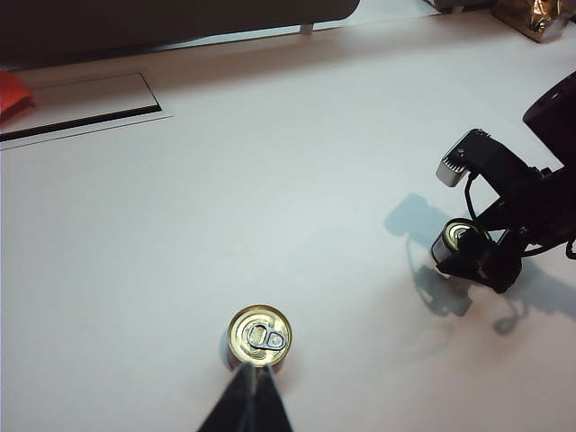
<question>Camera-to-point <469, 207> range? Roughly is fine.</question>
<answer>45 cm.</answer>
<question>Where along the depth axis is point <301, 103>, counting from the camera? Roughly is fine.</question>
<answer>62 cm.</answer>
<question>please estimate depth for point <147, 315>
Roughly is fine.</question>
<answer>37 cm.</answer>
